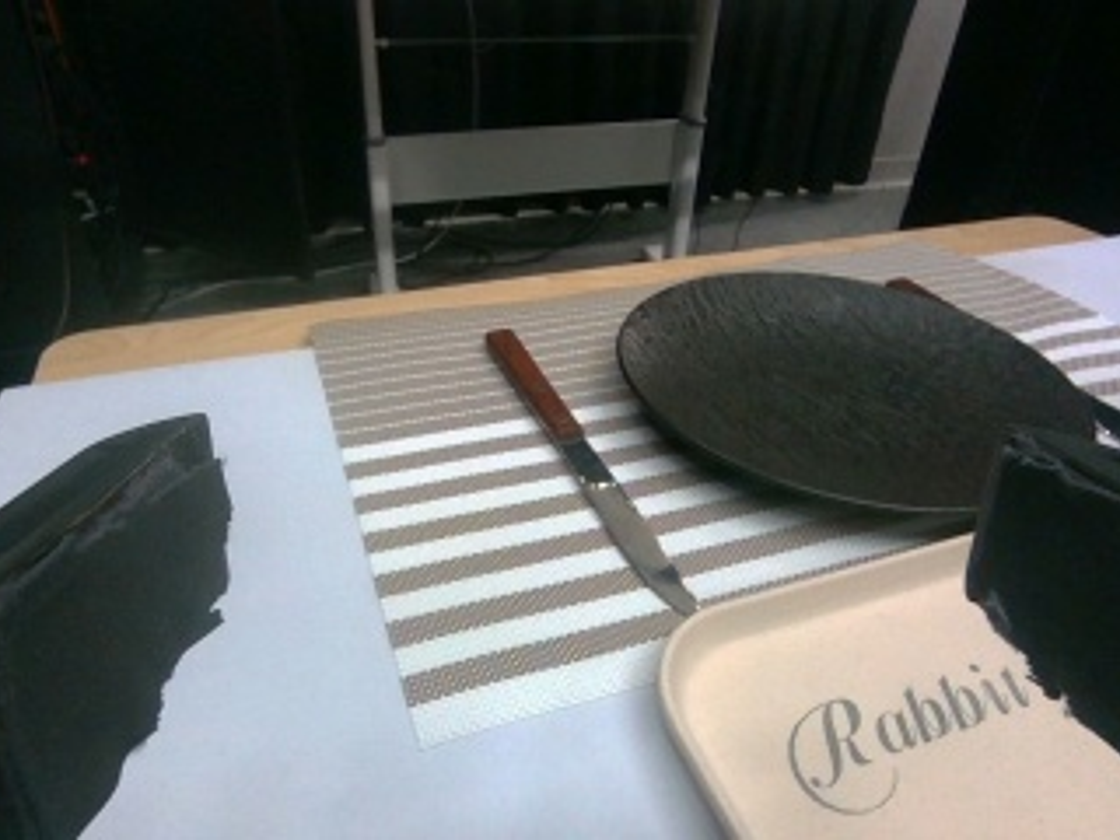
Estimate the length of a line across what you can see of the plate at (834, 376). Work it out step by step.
Actual size ≈ 19.9 cm
Edge pixels: (621, 363), (1093, 422)
Size in pixels = sqrt((1093 - 621)^2 + (422 - 363)^2) = 476 px
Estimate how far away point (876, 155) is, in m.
2.604
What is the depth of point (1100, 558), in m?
0.068
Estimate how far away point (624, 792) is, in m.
0.204
